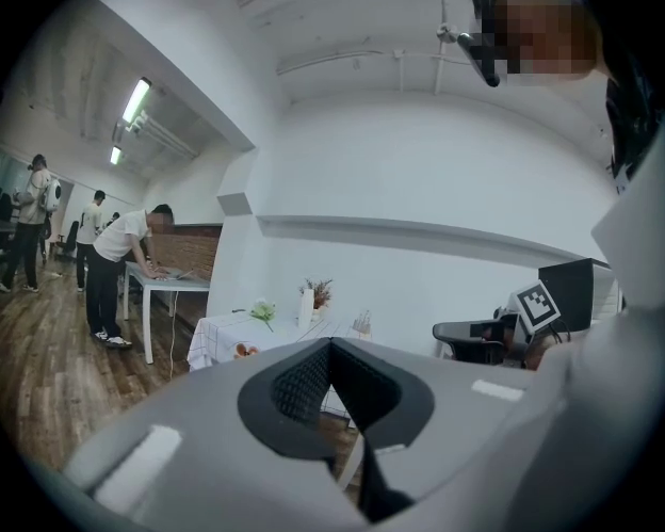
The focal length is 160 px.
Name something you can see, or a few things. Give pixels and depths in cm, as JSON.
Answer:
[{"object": "white vase", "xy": [306, 308], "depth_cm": 80.1}, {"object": "green flower", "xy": [262, 310], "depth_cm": 80.4}]

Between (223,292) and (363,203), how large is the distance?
1.395m

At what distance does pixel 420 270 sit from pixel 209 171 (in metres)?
2.872

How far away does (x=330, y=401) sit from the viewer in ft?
1.461

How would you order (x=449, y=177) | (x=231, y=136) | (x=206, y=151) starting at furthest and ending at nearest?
(x=206, y=151)
(x=231, y=136)
(x=449, y=177)

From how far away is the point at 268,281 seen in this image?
54.05 inches

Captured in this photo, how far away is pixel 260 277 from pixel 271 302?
0.252 metres

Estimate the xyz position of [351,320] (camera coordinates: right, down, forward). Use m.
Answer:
(0.136, 0.398, 1.137)

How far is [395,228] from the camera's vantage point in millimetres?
1134

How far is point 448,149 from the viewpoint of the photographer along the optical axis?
948 millimetres

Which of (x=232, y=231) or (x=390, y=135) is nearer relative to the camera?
(x=390, y=135)

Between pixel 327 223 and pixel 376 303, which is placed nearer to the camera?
pixel 376 303

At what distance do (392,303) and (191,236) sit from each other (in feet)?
8.812

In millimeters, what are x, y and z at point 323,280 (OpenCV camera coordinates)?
(-70, 116, 1233)

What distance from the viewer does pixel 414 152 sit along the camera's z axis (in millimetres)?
1021

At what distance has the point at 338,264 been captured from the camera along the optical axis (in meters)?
1.219

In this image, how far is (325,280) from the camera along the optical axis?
1.229m

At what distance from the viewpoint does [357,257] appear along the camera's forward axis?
1.185 m
